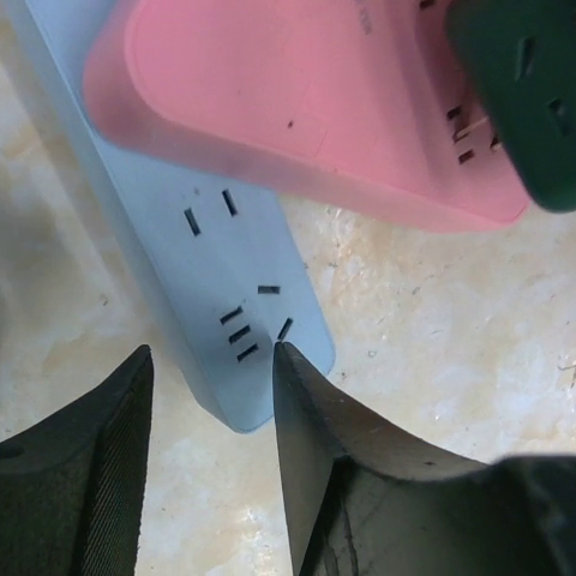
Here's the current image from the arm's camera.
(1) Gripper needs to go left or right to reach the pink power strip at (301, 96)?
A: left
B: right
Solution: B: right
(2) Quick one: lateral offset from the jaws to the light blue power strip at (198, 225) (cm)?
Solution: left: 0.5 centimetres
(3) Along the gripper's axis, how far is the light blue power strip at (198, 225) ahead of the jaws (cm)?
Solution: 2.0 centimetres
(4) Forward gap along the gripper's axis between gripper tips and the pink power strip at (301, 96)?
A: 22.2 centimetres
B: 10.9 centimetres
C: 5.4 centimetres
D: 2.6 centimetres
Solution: D: 2.6 centimetres
